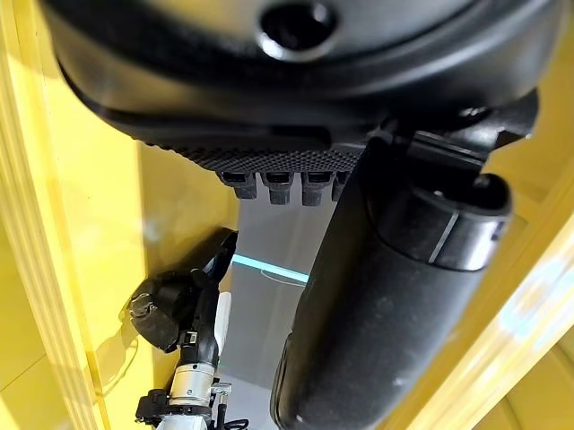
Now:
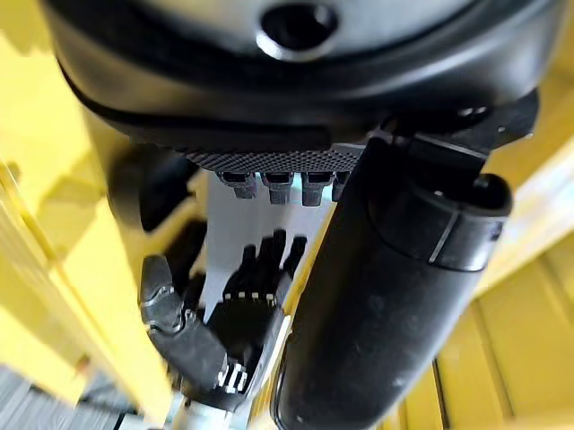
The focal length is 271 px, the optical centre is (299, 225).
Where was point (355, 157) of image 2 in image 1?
on the gripper
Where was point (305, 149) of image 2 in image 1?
on the gripper
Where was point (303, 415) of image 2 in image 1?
on the gripper
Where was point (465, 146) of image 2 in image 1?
on the gripper
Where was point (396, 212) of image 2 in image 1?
on the gripper
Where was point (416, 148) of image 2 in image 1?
on the gripper
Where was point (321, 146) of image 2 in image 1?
on the gripper
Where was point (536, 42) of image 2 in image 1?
on the gripper
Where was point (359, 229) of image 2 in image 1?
on the gripper
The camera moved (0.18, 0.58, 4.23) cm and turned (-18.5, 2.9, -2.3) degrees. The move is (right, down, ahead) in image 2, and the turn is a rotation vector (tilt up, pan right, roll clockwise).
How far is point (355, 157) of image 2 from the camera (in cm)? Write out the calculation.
Match in image 1: it moves with the camera, so can't triangulate
Depth ≈ 8.4 cm
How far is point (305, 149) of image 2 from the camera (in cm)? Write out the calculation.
Match in image 1: it moves with the camera, so can't triangulate
Depth ≈ 7.1 cm
